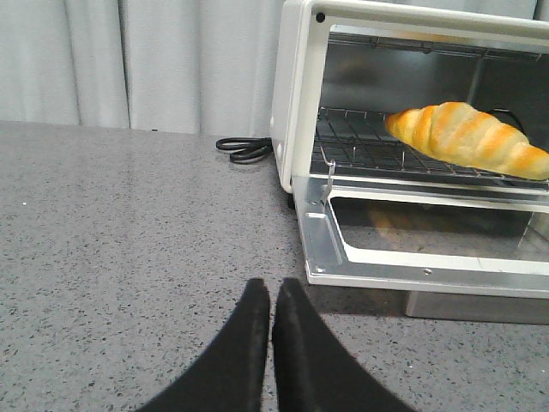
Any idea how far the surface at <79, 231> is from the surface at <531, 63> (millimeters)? About 485 millimeters
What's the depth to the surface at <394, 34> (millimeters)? About 370 millimeters
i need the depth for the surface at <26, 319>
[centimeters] About 26.2 centimeters
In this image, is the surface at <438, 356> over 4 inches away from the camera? Yes
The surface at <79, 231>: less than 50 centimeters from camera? Yes
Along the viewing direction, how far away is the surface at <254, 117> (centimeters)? About 65.9 centimeters
